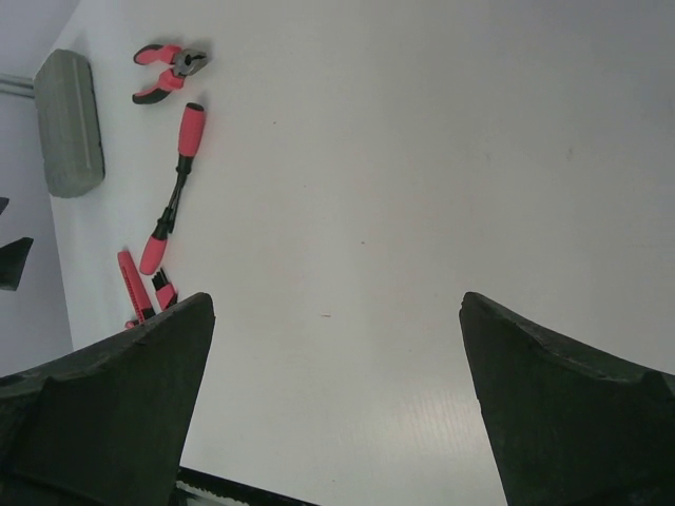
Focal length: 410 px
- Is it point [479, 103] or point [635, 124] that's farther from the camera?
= point [479, 103]
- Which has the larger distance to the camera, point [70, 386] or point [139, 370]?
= point [139, 370]
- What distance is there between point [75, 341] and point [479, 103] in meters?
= 0.804
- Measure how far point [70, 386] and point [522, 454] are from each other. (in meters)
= 0.099
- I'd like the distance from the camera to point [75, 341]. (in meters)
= 0.755
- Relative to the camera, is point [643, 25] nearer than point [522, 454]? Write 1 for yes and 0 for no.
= 0
